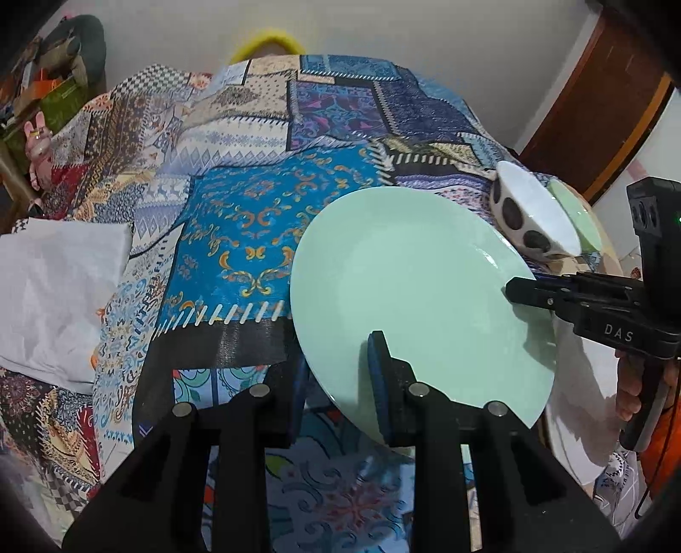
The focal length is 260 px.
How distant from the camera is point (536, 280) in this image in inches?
6.02

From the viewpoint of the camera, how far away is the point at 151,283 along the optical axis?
0.682ft

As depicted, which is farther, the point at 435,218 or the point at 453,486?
the point at 435,218

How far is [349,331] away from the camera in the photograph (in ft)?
0.412

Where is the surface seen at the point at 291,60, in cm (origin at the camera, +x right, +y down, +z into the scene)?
(-12.9, -55.2, 49.5)

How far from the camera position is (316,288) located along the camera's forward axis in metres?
0.130

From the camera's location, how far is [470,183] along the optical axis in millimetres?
262

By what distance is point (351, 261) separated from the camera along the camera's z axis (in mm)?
146

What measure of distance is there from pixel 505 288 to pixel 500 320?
0.103ft

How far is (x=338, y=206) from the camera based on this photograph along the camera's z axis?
15.7 cm

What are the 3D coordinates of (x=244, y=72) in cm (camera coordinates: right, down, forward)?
(-23.7, -49.5, 46.2)

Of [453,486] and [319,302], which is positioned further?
[319,302]

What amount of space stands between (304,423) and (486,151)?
1.819ft

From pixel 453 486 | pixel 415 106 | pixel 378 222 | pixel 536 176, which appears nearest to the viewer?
pixel 453 486

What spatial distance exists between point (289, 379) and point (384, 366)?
0.035 meters

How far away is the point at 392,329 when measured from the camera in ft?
0.446

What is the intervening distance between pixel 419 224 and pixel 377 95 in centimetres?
51.2

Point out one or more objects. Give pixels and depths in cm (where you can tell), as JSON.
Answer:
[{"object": "white folded cloth", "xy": [55, 289]}, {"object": "patchwork tablecloth", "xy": [256, 221], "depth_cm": 19.4}, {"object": "mint green plate", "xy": [417, 294], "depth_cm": 15.1}]
